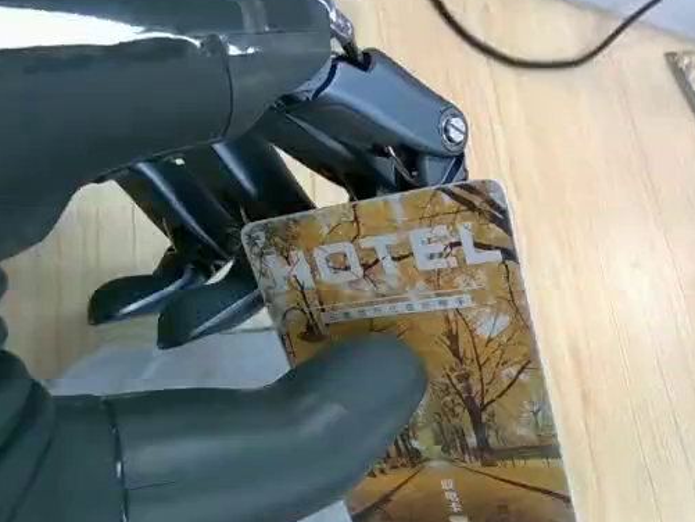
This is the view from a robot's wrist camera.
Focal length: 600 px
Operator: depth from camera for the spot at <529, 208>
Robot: The spot at <529, 208> sits about 30.9 centimeters away.
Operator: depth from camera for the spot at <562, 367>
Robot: The spot at <562, 367> sits about 28.6 centimeters away.
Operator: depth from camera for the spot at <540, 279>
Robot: The spot at <540, 279> sits about 29.7 centimeters away.
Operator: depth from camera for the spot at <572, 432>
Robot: The spot at <572, 432> sits about 27.5 centimeters away.
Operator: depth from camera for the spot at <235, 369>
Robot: The spot at <235, 369> sits about 20.3 centimeters away.
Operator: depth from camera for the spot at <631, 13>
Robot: The spot at <631, 13> sits about 41.9 centimeters away.
